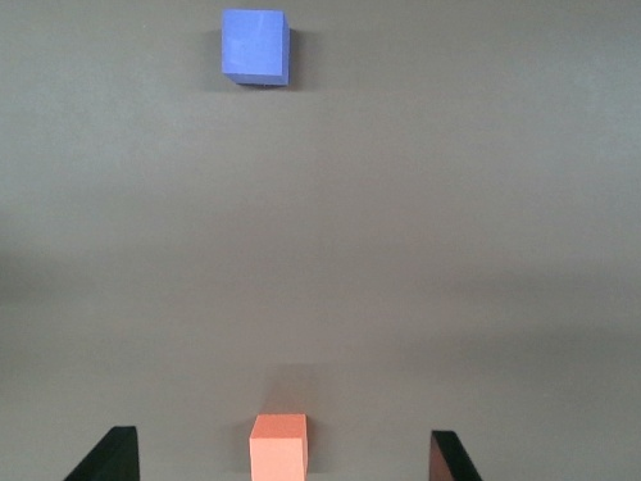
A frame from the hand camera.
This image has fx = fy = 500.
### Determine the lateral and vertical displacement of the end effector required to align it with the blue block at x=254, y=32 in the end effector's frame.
left: 5.0 centimeters; up: 23.9 centimeters

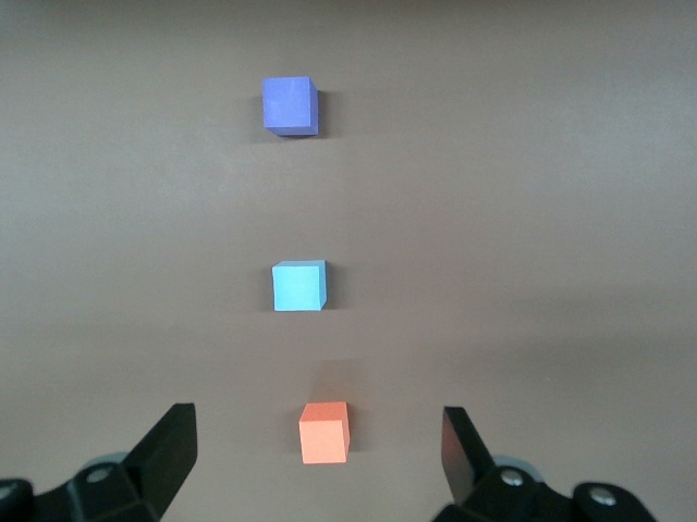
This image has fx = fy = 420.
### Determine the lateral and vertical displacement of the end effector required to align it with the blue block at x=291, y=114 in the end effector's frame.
left: 5.9 centimeters; up: 20.0 centimeters

